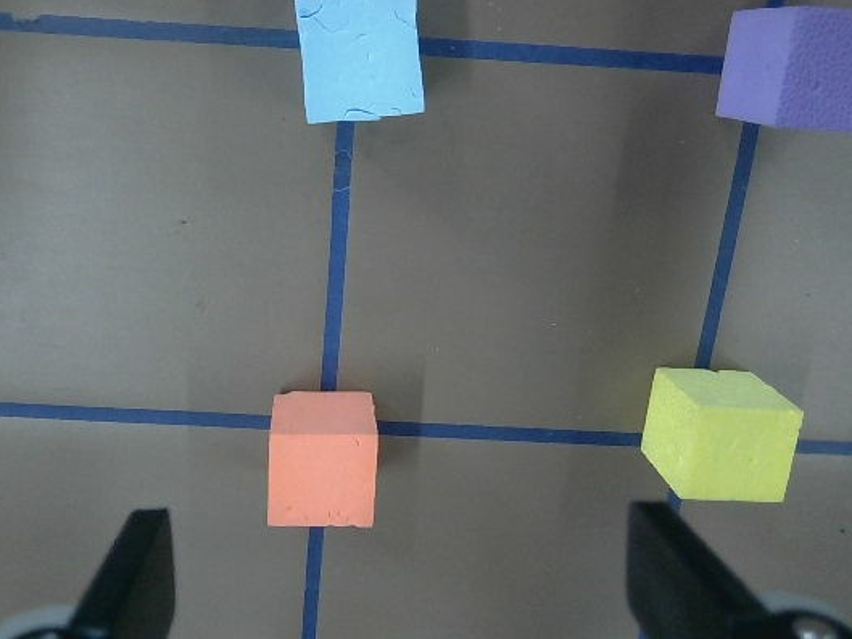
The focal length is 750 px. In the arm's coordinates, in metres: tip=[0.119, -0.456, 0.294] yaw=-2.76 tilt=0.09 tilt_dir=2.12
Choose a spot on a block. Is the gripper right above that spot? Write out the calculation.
Block: at (359, 39)
Spot straight below the gripper: (353, 253)
Gap right in the picture ≈ 0.005 m
Gap up in the picture ≈ 0.119 m
Picture right, in the arm's axes = (cos(yaw), sin(yaw)) = (cos(-2.76), sin(-2.76)) = (-0.928, -0.372)
Picture up, in the arm's axes = (-sin(yaw), cos(yaw)) = (0.372, -0.928)
Move = gap right × picture right + gap up × picture up = 0.005 × (-0.928, -0.372) + 0.119 × (0.372, -0.928) = (0.040, -0.112) m
New position = tip + move = (0.119, -0.456) + (0.040, -0.112) = (0.159, -0.568) m
Distance to move = √(0.040² + (-0.112)²) = 0.119 m
Lined up (within 0.02 m)? 0.119 ≥ 0.02, so no
